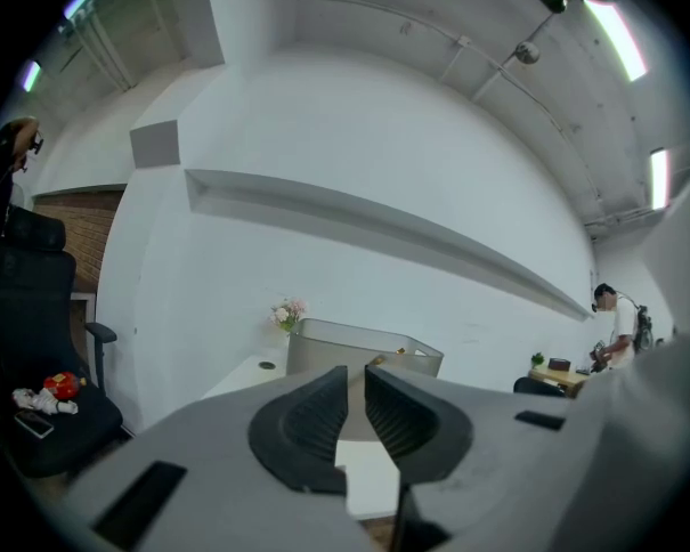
**Is it more than 0.43 metres from the camera to the surface at (446, 228)? Answer yes or no.**
yes

**Can you see whether the surface at (305, 173) or the surface at (351, 282) is farther from the camera?**
the surface at (351, 282)

**Pick the farther one: the surface at (480, 160) or the surface at (354, 161).**
the surface at (480, 160)

**How far is the surface at (468, 234) from me, looking through this camera?**
0.713 metres

**Camera-to-surface at (424, 218) range?**
0.679 metres

**What is the distance between the surface at (480, 160) and the surface at (468, 234), measured point to point?**
0.633 metres

